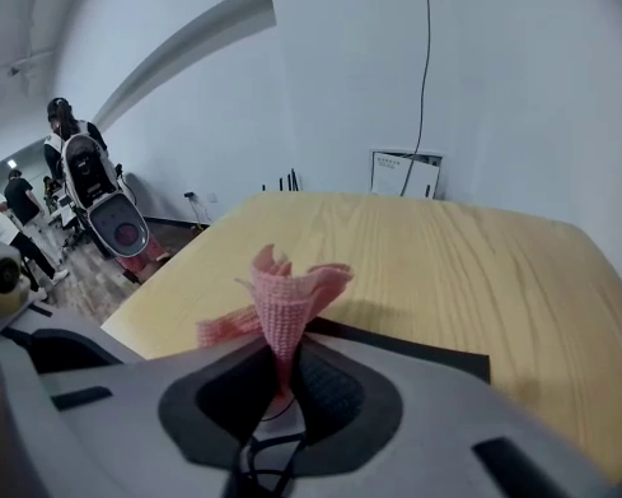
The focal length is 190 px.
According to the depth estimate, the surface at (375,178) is 33 inches from the camera.
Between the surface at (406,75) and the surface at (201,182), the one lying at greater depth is the surface at (201,182).
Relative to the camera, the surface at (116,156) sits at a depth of 56 inches.
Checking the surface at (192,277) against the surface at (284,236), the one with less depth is the surface at (192,277).
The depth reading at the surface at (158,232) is 68 inches.
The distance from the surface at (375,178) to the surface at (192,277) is 33 inches.
